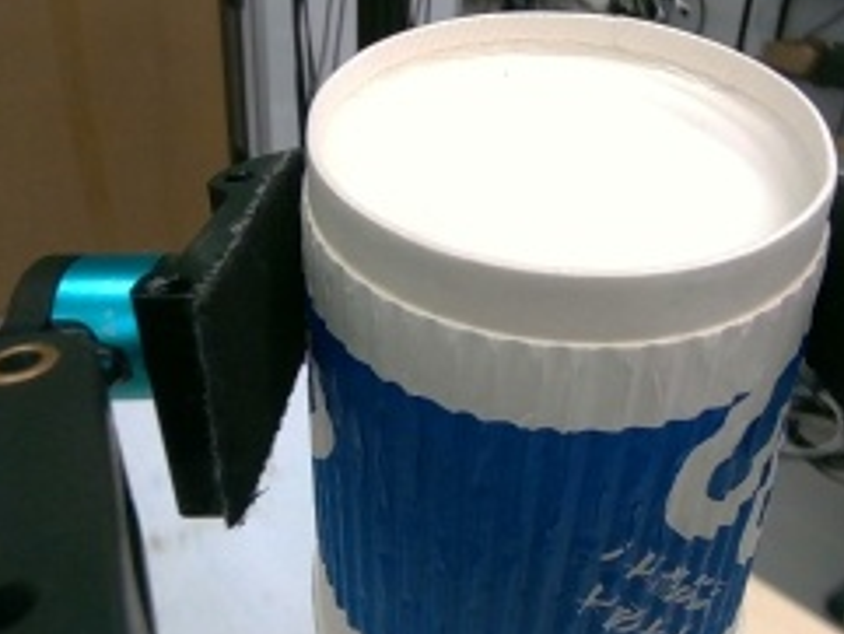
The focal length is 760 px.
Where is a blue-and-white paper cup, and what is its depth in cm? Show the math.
Location: (572, 176)
Opposite edges: (313, 339), (800, 339)
Size in pixels = 800 − 313 = 487 px
True size ≈ 5.2 cm
Depth = focal length × true size ÷ size in pixels = 760 × 5.2 ÷ 487 = 8.1 cm
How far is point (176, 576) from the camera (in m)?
0.501
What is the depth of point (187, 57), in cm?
194.3
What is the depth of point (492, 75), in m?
0.102
